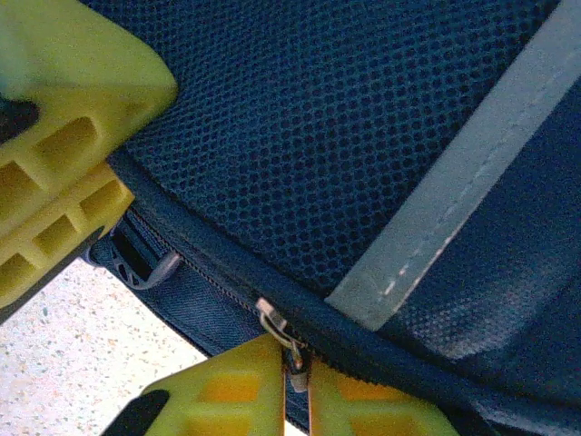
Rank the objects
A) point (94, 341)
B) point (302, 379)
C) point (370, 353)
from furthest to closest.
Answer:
point (94, 341) > point (302, 379) > point (370, 353)

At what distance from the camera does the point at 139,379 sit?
0.213 meters

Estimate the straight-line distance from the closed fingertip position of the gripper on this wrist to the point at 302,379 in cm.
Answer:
1.1

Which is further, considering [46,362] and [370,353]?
[46,362]

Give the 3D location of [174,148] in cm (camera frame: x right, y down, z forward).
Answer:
(-2.2, -1.4, 6.8)

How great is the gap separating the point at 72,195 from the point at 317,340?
0.053 metres

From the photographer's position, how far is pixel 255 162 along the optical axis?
64 millimetres

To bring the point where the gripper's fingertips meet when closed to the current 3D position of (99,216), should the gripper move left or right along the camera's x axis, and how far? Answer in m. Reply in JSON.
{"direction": "left", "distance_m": 0.044}

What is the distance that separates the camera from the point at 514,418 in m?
0.061

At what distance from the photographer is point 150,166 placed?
68mm

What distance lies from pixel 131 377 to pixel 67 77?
0.211 metres

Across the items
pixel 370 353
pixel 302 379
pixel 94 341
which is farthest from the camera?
pixel 94 341

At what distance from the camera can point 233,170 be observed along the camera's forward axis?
6.5 cm

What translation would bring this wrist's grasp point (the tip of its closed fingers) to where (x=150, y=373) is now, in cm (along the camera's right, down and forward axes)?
(-8.6, 5.6, 11.8)

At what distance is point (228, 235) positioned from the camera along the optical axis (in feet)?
0.212

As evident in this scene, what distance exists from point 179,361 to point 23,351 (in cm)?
11.7

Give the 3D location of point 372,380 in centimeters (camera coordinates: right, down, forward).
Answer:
(1.5, 2.9, 6.4)

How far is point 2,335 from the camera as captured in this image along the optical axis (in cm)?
24.0

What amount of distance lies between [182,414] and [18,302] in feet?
0.161

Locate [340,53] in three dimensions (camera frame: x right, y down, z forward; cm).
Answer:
(0.9, -3.1, 6.5)

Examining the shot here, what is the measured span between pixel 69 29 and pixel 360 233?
5.8 centimetres

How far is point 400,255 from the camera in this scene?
0.062m

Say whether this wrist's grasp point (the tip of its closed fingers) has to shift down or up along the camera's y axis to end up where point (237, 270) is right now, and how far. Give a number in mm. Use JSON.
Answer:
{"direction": "up", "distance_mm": 26}

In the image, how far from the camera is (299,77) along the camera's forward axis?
2.56 inches

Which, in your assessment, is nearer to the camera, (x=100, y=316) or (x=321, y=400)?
(x=321, y=400)

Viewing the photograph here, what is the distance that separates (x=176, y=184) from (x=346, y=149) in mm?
32
